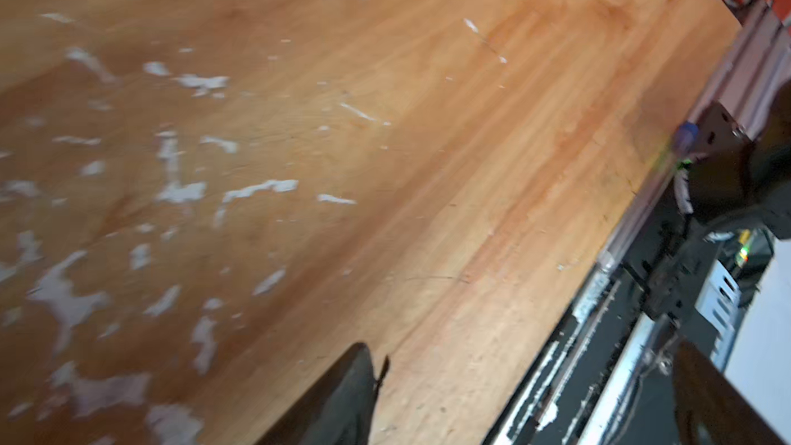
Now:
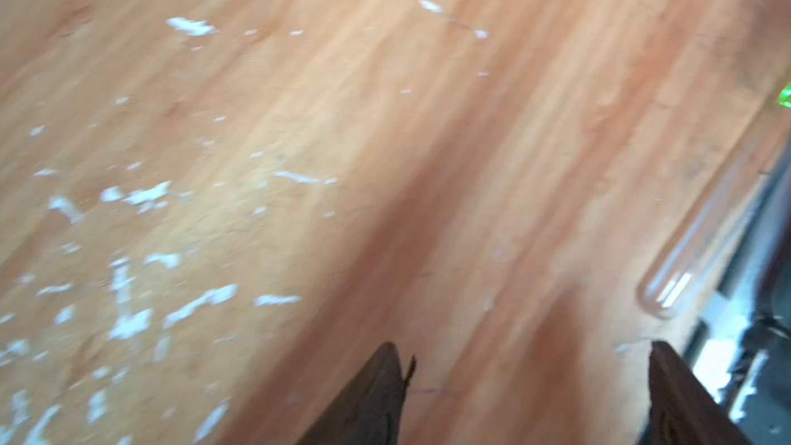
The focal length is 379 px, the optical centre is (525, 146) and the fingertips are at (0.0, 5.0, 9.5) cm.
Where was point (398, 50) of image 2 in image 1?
[445, 46]
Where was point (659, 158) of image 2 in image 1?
[590, 171]
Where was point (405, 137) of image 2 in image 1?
[446, 110]
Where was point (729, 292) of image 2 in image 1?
[611, 250]
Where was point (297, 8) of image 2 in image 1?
out of view
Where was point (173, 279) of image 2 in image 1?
[233, 163]
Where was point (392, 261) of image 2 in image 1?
[430, 191]
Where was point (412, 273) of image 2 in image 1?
[444, 202]
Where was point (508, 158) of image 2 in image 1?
[511, 145]
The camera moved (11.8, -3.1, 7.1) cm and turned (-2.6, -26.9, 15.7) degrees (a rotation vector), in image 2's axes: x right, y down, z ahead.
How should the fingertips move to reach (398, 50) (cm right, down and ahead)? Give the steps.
Match in image 1: (445, 46)
Lens distortion: small
With the camera's turn undone = (445, 46) rotated by (2.6, 26.9, -15.7) degrees = (597, 29)
Disparity in x = 597 - 398 = 199 px
Pixels from centre = 597 - 525 = 72 px
Depth = (focal length * move right - pixels from centre * move ahead) / disparity = (379 * 11.8 - 72 * 7.1) / 199 = (4472.2 - 511.2) / 199 = 3961 / 199 = 19.9 cm
Right of the camera: about -6.7 cm
Down from the camera: about -4.8 cm
Offset = (right, down, depth) - fingertips = (-6.7, -4.8, 19.9) - (0.0, 5.0, 9.5) = (-6.7, -9.8, 10.4) cm
Would closing now pinch that exact spot? no
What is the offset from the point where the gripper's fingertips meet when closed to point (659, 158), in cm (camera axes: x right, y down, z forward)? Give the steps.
Match in image 1: (590, 171)
Lens distortion: small
With the camera's turn undone = (590, 171) rotated by (2.6, 26.9, -15.7) degrees = (807, 106)
Disparity in x = 807 - 659 = 148 px
Pixels from centre = 807 - 525 = 282 px
Depth = (focal length * move right - pixels from centre * move ahead) / disparity = (379 * 11.8 - 282 * 7.1) / 148 = (4472.2 - 2002.2) / 148 = 2470 / 148 = 16.7 cm
Right of the camera = (x - centre x) * depth / focal length = (659 - 525) * 16.7 / 379 = 5.9 cm
Down from the camera = (y - centre y) * depth / focal length = (158 - 146) * 16.7 / 379 = 0.5 cm
Offset = (right, down, depth) - fingertips = (5.9, 0.5, 16.7) - (0.0, 5.0, 9.5) = (5.9, -4.5, 7.2) cm
Would closing now pinch that exact spot? no
